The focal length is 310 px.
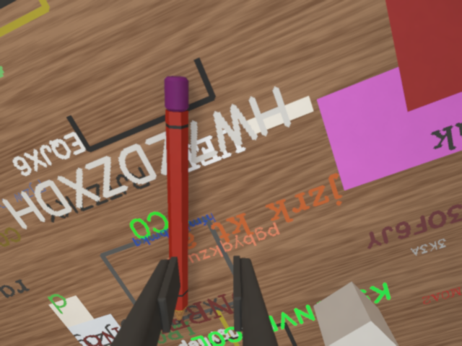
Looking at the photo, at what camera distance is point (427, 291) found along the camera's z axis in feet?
0.457

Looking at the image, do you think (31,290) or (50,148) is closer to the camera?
(50,148)

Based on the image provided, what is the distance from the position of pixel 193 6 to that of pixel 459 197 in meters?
0.123

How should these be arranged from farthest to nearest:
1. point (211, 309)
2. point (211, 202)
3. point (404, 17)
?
point (211, 309)
point (211, 202)
point (404, 17)

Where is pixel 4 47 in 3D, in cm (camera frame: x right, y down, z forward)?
(-7.7, -4.3, 10.3)

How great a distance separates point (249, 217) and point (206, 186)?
0.022 meters

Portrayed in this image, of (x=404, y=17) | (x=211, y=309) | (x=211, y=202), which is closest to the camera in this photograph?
(x=404, y=17)

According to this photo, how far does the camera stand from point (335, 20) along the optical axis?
0.098 m

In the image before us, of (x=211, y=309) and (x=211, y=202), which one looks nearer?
(x=211, y=202)

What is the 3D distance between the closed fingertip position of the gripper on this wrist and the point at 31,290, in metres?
0.103

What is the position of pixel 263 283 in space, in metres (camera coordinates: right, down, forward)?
(0.015, 0.051, 0.139)

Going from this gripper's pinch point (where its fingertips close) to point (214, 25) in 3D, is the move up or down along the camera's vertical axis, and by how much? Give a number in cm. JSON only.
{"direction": "up", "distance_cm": 7.9}

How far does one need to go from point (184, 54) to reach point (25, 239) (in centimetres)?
10.5

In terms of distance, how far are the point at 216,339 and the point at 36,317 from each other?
0.089m

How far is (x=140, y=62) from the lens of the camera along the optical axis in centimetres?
10.4

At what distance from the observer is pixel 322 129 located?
11.2 centimetres

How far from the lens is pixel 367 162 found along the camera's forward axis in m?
0.116

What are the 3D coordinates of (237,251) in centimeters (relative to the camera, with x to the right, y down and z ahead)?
(0.3, 3.4, 13.3)

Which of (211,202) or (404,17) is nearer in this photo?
(404,17)

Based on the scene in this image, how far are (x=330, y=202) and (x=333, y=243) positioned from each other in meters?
0.020

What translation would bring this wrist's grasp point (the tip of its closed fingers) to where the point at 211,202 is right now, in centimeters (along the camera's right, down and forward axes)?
(0.0, -1.8, 3.0)

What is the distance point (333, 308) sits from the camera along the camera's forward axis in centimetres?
13.5

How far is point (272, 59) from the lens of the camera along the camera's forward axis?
103 millimetres

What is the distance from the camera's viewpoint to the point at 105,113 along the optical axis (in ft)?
0.365

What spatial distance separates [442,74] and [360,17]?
3.5cm

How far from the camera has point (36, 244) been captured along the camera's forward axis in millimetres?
134

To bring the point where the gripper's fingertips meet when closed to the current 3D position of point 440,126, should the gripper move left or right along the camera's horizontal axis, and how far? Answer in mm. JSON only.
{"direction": "right", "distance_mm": 84}
